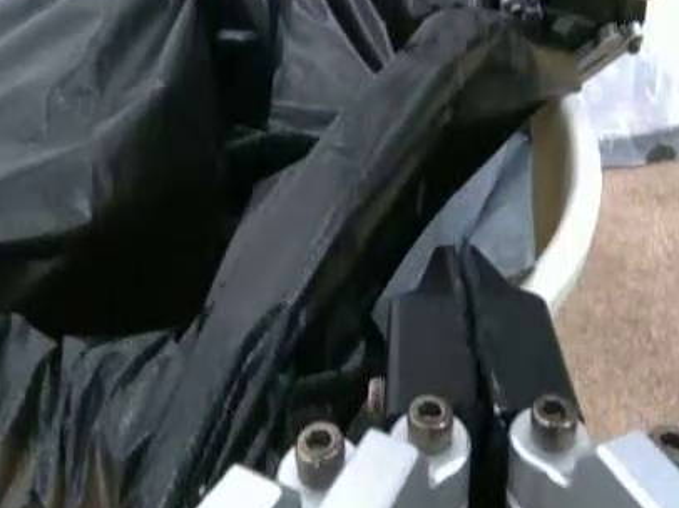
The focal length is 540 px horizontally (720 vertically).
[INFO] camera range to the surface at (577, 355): 48.1 cm.
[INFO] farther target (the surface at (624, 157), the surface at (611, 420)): The surface at (624, 157).
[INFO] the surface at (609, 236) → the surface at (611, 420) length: 17.3 cm.
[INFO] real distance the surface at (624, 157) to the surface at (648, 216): 7.6 cm.
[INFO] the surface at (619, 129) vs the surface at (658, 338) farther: The surface at (619, 129).
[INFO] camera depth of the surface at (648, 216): 53.4 cm.
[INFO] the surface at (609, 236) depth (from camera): 54.2 cm.
